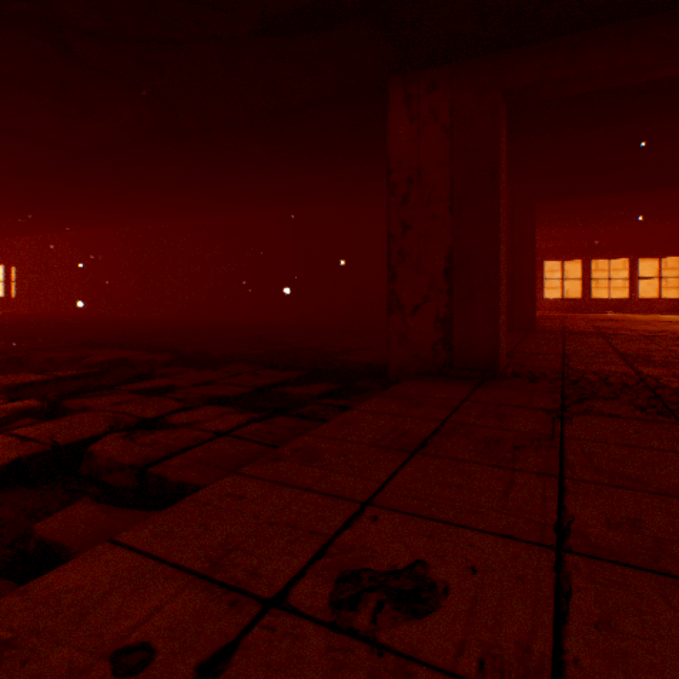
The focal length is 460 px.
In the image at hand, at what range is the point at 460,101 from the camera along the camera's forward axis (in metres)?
3.74

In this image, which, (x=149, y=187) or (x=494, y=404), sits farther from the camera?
(x=149, y=187)

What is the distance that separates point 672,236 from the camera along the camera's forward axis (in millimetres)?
15451

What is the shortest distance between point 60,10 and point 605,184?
7948mm

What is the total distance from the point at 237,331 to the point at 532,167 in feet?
18.4

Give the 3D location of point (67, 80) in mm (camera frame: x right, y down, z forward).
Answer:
(-2571, -2447, 3923)

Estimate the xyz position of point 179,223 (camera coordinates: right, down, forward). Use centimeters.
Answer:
(-432, -314, 1169)

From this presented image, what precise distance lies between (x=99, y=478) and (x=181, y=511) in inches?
37.5

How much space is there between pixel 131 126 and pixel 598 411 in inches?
216

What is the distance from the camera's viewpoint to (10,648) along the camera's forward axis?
0.91 m

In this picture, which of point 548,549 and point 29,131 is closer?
point 548,549

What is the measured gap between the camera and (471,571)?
1.22 metres

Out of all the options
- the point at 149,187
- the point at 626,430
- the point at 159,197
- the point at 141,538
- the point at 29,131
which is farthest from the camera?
the point at 159,197

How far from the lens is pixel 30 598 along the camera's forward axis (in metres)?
1.05

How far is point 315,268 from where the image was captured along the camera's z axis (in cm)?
1007

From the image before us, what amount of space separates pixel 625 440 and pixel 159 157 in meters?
6.34

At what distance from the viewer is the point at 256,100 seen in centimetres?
435

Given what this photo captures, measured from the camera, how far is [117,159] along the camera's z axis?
6.22 metres

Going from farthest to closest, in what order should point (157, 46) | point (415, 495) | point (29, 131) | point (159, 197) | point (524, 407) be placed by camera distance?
point (159, 197)
point (29, 131)
point (157, 46)
point (524, 407)
point (415, 495)

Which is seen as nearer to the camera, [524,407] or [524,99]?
[524,407]

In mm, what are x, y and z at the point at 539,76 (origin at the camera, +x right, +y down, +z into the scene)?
(1555, -2065, 3476)

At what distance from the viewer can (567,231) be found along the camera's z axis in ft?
48.1

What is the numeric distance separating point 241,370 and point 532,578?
3.86 metres
